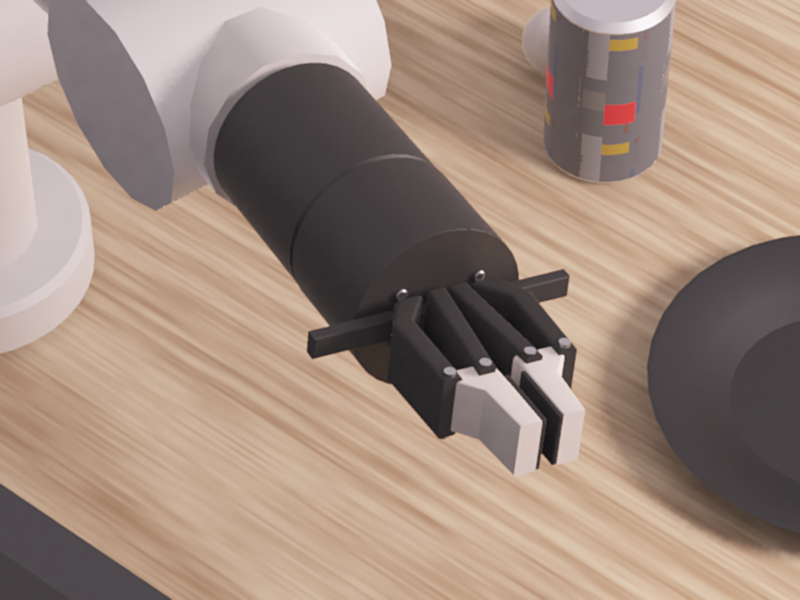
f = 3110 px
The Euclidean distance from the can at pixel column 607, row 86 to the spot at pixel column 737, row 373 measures 0.17m.
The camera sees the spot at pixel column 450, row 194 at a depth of 1.21m.
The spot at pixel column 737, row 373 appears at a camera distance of 1.62m.
